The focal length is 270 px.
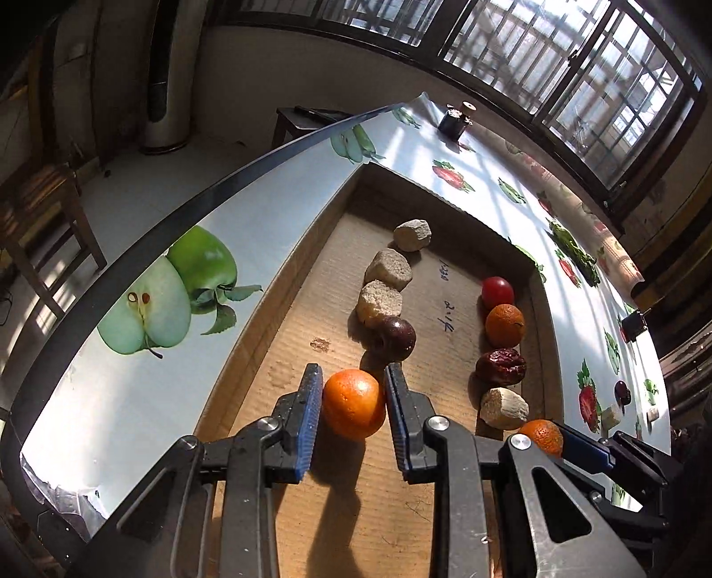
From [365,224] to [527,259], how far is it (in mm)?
169

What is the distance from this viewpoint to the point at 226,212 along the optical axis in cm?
15.4

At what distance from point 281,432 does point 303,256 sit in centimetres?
10.4

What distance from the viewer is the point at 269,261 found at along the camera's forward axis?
17.1cm

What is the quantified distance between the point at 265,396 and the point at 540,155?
142.2 cm

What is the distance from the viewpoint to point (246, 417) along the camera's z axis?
117mm

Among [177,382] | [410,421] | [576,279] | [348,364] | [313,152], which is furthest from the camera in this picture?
[576,279]

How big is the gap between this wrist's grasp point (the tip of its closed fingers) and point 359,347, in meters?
0.030

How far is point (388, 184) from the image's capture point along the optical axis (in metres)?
0.226

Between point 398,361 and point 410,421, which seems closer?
point 410,421

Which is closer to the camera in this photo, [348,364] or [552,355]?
[348,364]

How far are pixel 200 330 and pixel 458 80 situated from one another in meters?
1.458

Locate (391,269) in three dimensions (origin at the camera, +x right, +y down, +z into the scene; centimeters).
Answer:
(2.3, -1.9, 17.2)

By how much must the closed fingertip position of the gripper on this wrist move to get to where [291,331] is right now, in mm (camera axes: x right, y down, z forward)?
(-36, -16, 21)

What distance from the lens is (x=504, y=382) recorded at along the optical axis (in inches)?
6.29

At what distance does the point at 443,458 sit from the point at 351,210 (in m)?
0.207

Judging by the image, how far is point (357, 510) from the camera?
107 millimetres

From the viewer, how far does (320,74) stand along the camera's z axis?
3.326 feet

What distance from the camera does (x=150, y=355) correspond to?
0.357 ft

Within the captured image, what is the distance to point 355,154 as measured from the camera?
0.909 ft

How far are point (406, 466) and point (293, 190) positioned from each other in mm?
195

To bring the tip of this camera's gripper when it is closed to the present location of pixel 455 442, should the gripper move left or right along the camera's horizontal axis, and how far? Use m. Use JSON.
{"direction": "right", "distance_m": 0.028}

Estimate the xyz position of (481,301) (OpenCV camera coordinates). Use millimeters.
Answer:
(111, 2, 222)

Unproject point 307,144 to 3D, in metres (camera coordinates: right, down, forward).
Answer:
(-0.046, -0.150, 0.232)

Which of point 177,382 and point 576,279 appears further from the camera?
point 576,279

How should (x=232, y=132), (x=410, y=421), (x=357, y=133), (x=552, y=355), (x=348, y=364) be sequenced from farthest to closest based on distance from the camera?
1. (x=232, y=132)
2. (x=357, y=133)
3. (x=552, y=355)
4. (x=348, y=364)
5. (x=410, y=421)

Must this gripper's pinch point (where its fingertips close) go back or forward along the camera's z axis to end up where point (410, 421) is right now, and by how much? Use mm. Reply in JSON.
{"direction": "back", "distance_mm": 51}
